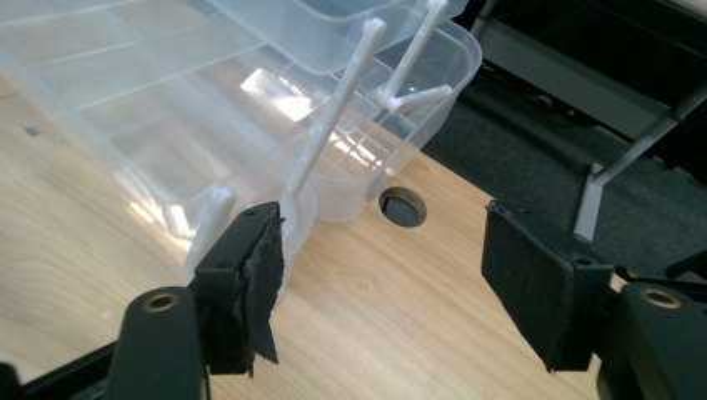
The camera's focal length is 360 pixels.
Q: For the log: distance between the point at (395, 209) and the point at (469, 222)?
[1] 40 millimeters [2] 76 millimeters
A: [2] 76 millimeters
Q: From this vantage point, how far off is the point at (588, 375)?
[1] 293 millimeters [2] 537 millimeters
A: [1] 293 millimeters
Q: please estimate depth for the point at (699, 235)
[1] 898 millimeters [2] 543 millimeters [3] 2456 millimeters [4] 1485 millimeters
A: [4] 1485 millimeters
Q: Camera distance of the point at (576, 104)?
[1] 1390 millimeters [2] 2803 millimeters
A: [1] 1390 millimeters
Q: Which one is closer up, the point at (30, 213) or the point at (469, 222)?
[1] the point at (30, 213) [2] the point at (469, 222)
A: [1] the point at (30, 213)
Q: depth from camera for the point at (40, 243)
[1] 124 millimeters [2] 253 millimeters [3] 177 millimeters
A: [2] 253 millimeters
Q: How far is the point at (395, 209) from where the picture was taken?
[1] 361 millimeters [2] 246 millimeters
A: [1] 361 millimeters
